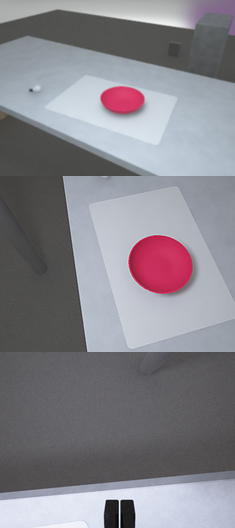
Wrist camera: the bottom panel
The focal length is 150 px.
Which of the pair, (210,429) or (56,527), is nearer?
(56,527)

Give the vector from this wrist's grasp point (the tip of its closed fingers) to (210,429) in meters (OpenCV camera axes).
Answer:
(0.685, -0.129, 1.013)

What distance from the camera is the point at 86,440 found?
118.6 centimetres

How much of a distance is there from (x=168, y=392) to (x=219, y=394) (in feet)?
1.150

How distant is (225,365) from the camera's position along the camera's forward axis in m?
1.001

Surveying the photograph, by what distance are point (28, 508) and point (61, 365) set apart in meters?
1.015

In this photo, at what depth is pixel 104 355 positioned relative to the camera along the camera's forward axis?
1.012 metres

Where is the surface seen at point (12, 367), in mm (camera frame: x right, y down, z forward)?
(-726, -505, 1055)

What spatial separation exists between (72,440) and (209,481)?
3.503 ft

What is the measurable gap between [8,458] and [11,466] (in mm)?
68

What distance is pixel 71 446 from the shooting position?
47.45 inches

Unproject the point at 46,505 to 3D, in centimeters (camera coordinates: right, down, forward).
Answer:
(-12.9, 11.7, 27.5)

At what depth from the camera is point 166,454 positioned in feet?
3.915

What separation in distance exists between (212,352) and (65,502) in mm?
1212

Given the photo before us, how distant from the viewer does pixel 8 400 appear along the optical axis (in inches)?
44.13

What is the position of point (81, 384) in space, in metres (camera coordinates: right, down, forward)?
(-0.252, -0.394, 1.069)

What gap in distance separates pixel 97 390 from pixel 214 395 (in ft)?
2.699

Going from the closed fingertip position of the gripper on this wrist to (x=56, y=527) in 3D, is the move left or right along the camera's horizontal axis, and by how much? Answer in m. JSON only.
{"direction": "left", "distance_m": 0.116}

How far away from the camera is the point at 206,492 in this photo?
0.255 metres

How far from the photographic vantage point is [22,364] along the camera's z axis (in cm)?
104.8

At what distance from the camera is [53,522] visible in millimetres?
285
